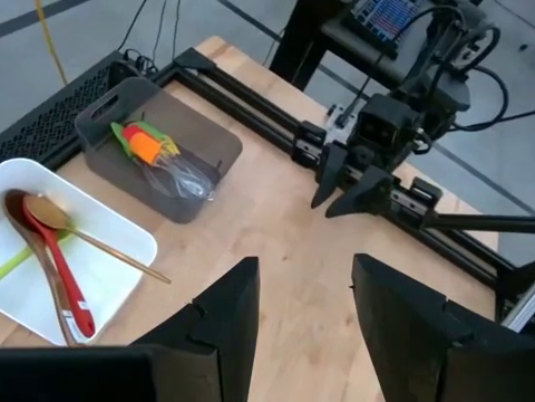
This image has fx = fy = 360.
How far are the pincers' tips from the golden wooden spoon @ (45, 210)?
approx 41.3cm

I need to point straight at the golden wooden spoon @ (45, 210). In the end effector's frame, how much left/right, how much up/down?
The sideways and vertical offset from the gripper's axis to the golden wooden spoon @ (45, 210) is 27.4cm left and 9.4cm down.

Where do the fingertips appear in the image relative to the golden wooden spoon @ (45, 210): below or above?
The fingertips appear below the golden wooden spoon @ (45, 210) in the image.

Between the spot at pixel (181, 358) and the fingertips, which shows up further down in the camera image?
The spot at pixel (181, 358) is further down in the camera image.

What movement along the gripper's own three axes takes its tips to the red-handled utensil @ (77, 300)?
20.2cm left, 15.6cm down and 20.5cm forward in the gripper frame.

